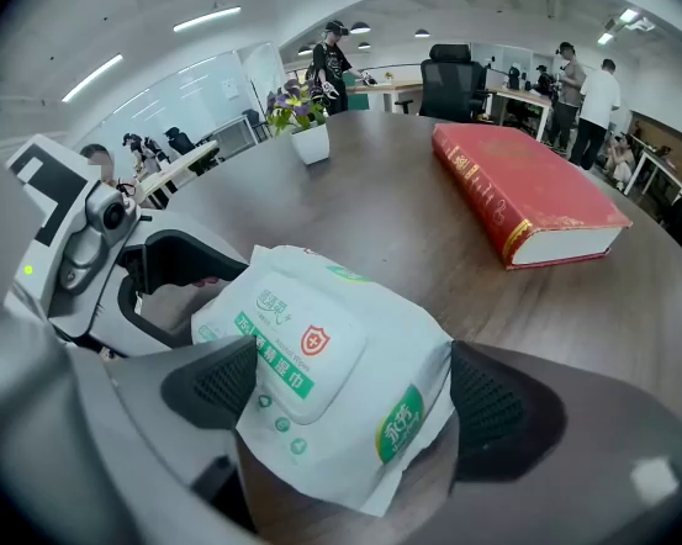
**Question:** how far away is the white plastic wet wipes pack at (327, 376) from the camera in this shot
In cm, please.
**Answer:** Looks like 9.2 cm.

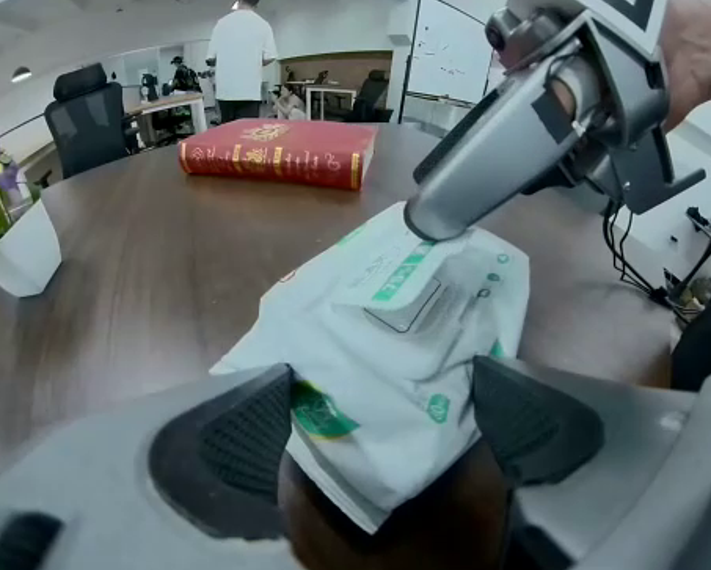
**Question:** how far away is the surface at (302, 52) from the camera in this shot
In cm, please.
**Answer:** Looks like 343.6 cm.

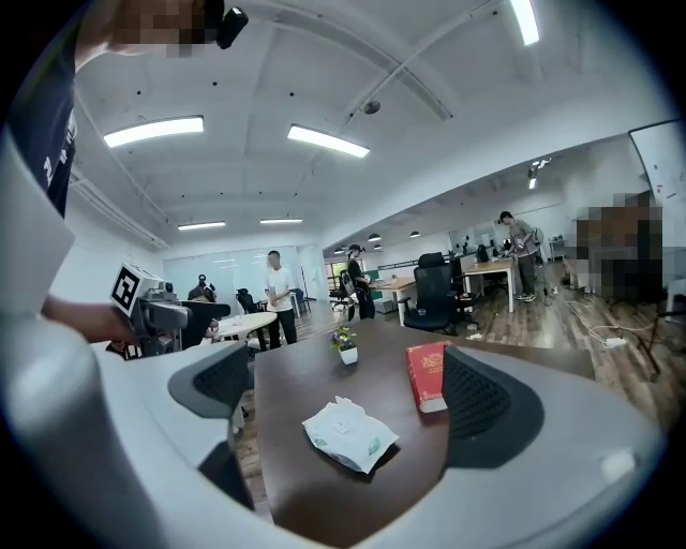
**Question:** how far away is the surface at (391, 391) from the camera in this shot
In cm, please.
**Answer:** Looks like 41.4 cm.

